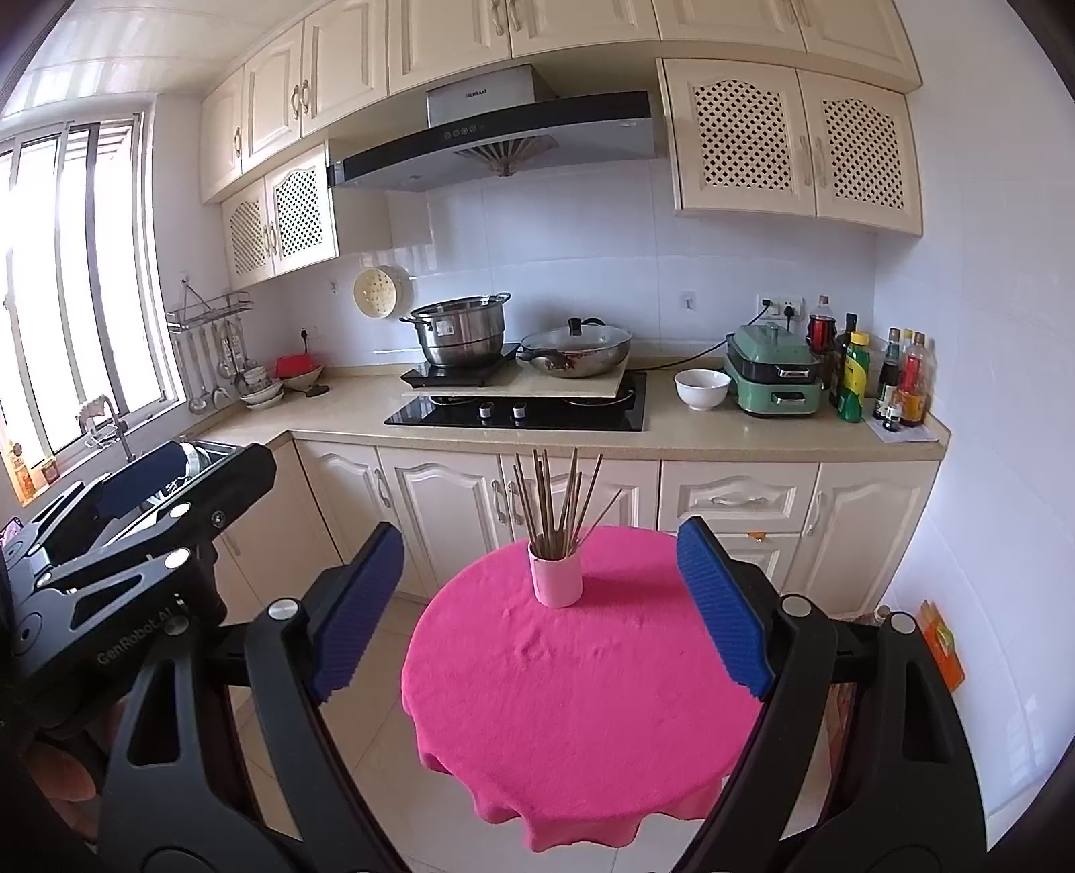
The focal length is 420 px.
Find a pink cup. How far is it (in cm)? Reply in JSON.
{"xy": [556, 575], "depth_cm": 59.6}
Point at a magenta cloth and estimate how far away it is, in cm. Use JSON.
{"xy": [572, 685], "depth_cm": 48.1}
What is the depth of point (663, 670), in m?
0.484
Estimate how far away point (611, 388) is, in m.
1.063
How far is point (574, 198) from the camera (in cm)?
126.6
